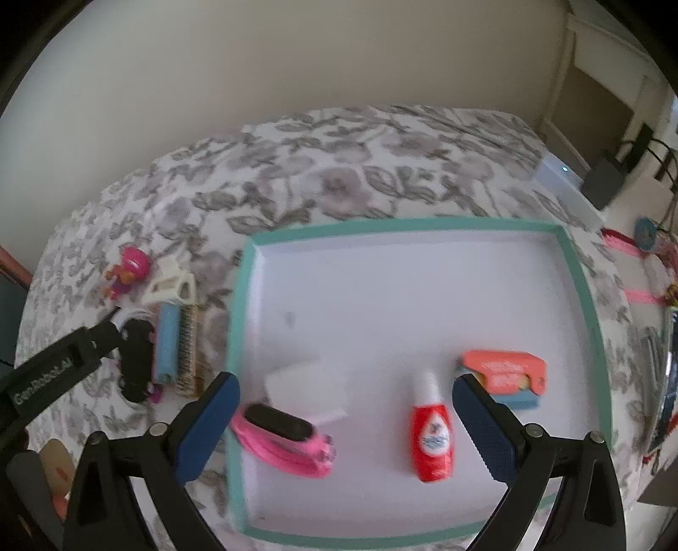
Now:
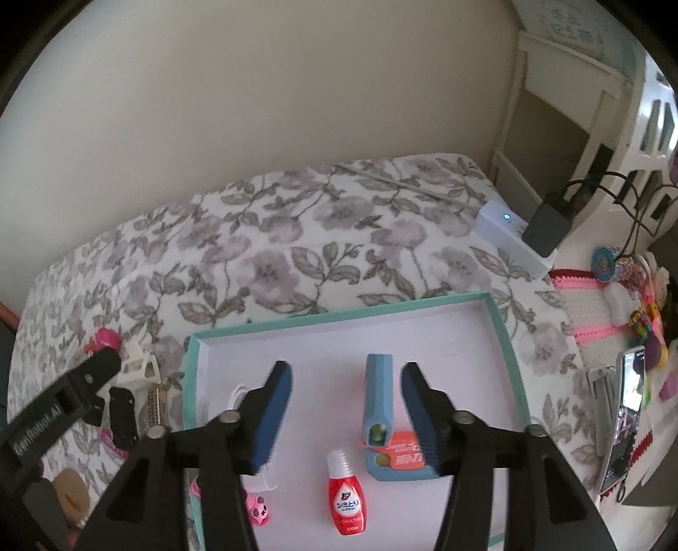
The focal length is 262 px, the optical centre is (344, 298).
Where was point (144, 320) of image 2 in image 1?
[183, 239]
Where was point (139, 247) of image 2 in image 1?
[179, 174]
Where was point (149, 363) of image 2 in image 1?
[185, 282]
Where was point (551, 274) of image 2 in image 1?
[602, 231]
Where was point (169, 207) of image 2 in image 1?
[215, 138]
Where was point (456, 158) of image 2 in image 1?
[510, 117]
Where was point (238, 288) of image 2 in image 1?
[302, 200]
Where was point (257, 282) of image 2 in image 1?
[324, 196]
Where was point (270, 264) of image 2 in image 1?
[339, 179]
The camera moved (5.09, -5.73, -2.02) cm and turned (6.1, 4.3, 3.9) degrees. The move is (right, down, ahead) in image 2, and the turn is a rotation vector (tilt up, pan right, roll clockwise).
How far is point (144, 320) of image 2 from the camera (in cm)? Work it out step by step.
Same point in image 1: (183, 239)
Lens distortion: too large to triangulate
Depth by eye ≈ 26.5 cm
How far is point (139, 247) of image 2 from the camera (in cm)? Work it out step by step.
Same point in image 1: (179, 174)
Lens distortion: too large to triangulate
Depth by eye ≈ 33.5 cm
